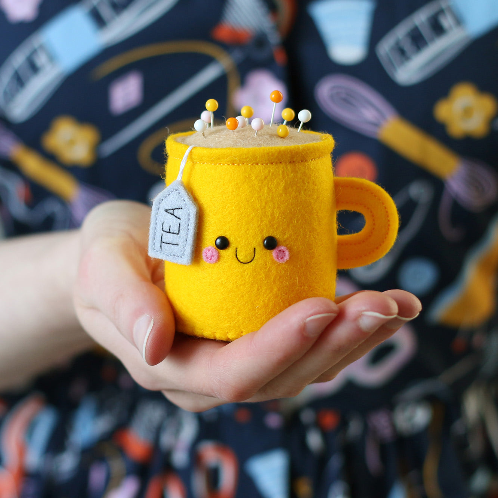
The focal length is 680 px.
<question>Guess how far the grey felt tea bag tag is from the lens. Answer in inches.</question>
<answer>Depth: 10.2 inches.</answer>
<question>Work out how far the sewing pin at column 275, row 100 is from the camera's viewpoint. Answer in inches.</question>
<answer>Roughly 10.3 inches from the viewpoint.</answer>
<question>camera distance: the surface at column 203, row 276 less than the surface at column 438, row 81?</question>
<answer>yep</answer>
